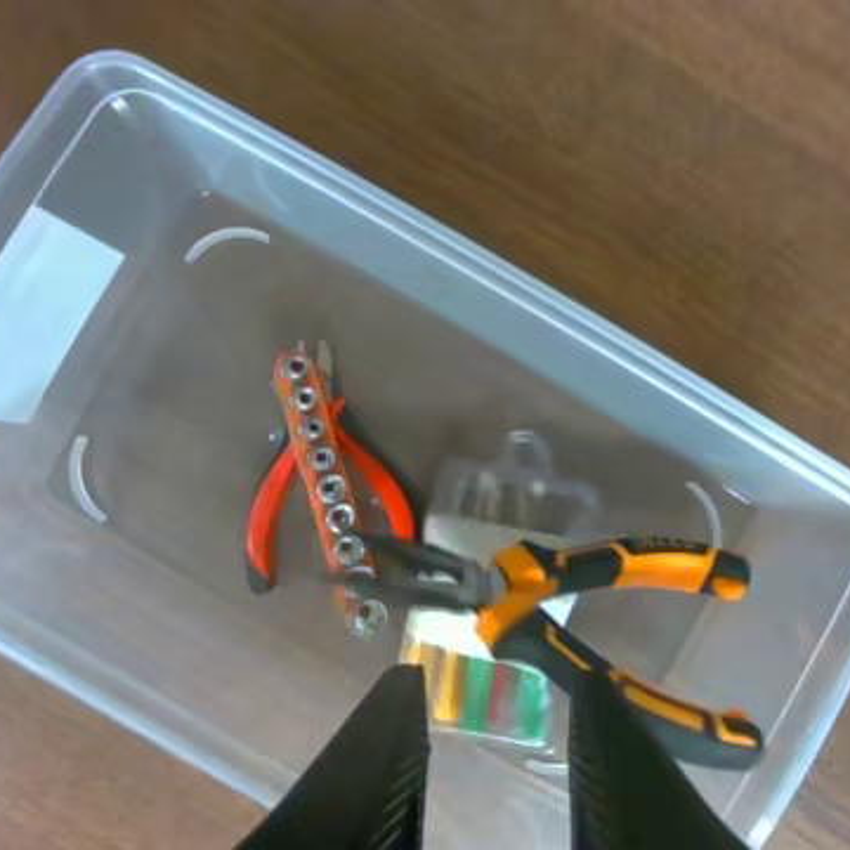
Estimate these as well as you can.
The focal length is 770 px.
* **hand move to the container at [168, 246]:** left by 14.6 centimeters / up by 0.1 centimeters / forward by 27.1 centimeters
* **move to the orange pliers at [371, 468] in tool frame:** left by 5.3 centimeters / down by 8.8 centimeters / forward by 22.7 centimeters
